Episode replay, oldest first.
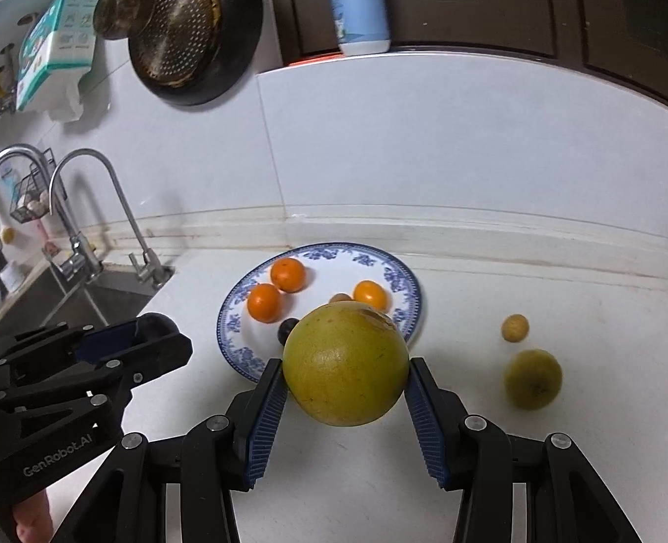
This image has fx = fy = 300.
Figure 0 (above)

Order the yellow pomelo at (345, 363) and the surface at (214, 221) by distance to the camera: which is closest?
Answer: The yellow pomelo at (345, 363)
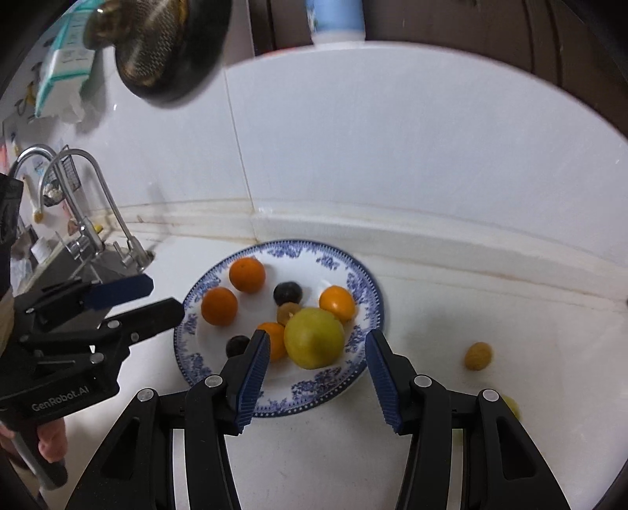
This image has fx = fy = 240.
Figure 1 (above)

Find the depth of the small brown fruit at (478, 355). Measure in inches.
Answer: About 6.3 in
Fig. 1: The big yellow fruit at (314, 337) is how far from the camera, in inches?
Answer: About 6.5 in
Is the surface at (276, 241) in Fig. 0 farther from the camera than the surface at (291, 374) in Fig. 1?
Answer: Yes
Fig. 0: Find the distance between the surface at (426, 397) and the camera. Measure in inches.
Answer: About 3.4 in
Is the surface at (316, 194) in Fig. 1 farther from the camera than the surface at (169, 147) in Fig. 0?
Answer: No
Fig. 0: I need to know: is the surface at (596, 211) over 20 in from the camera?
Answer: No
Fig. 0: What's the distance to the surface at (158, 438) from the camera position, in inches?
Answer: About 8.3 in
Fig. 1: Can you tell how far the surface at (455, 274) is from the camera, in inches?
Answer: About 10.1 in
